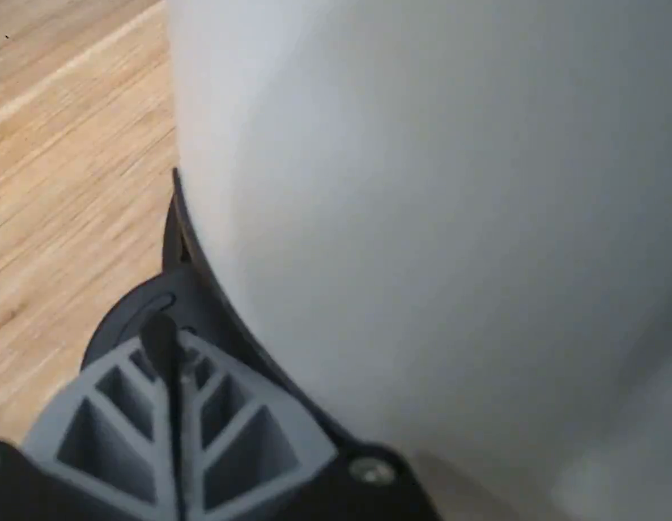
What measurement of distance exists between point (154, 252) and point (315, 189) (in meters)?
0.102

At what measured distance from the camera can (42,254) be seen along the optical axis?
0.486 ft

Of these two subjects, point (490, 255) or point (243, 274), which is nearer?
point (490, 255)

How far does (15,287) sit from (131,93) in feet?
0.286

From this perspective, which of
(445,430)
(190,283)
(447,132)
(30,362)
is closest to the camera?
(447,132)

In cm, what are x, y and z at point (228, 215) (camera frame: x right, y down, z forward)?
(-1.5, -0.7, 8.2)

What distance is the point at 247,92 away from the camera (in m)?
0.065

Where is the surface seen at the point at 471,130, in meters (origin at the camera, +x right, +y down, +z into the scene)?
(0.013, -0.012, 0.054)

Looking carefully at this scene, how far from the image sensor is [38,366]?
0.429 feet

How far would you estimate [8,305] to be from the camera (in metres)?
0.138

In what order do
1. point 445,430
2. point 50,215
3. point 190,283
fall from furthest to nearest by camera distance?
point 50,215, point 190,283, point 445,430

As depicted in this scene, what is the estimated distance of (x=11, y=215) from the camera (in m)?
0.153

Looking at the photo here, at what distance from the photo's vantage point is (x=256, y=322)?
89mm

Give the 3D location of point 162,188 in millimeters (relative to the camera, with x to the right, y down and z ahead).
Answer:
(-53, -22, 167)

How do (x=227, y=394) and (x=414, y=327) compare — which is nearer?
(x=414, y=327)

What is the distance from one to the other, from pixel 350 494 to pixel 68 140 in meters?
0.154

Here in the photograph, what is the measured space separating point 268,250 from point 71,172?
0.119m

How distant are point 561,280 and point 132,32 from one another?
20.6cm

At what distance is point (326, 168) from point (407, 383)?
31 mm

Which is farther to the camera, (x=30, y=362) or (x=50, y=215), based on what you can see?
(x=50, y=215)

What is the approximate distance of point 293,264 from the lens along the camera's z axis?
0.249ft

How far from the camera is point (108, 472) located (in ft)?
0.264

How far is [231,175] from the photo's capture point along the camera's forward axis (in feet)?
0.250
